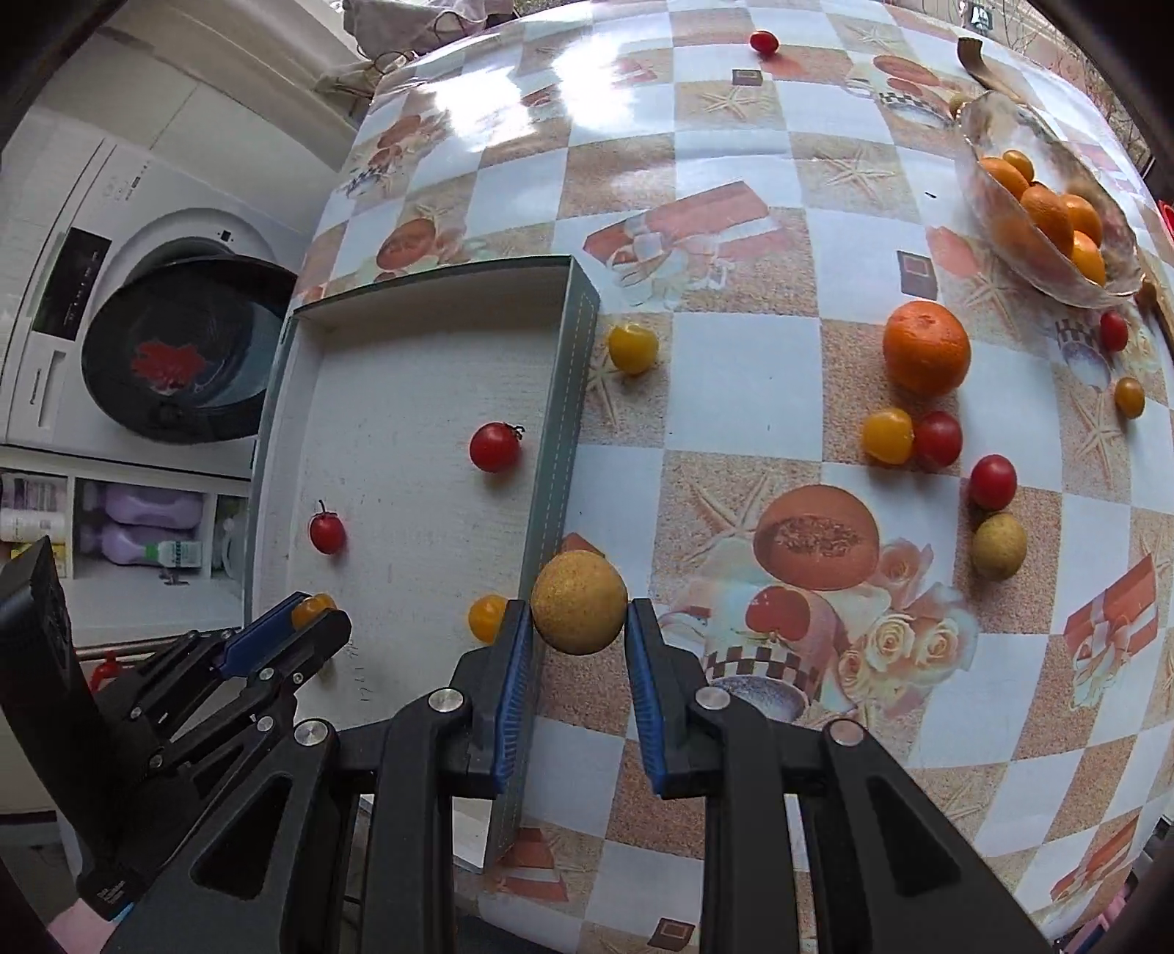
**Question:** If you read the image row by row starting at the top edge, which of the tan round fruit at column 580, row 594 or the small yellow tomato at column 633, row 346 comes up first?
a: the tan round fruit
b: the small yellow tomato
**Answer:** b

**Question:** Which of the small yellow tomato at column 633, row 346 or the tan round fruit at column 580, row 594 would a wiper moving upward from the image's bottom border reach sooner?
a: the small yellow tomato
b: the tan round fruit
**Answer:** b

